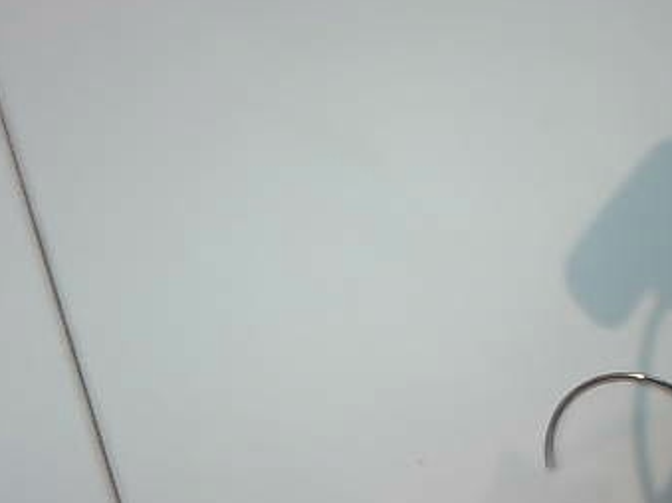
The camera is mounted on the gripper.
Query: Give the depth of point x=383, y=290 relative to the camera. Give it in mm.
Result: approximately 281 mm
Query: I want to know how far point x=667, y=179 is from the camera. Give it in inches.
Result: approximately 11.9 in
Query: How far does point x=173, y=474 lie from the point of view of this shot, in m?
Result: approximately 0.254 m
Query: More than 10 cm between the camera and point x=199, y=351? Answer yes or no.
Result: yes
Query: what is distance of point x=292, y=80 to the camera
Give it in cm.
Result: approximately 31.8 cm
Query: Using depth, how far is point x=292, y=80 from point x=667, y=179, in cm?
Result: approximately 13.3 cm
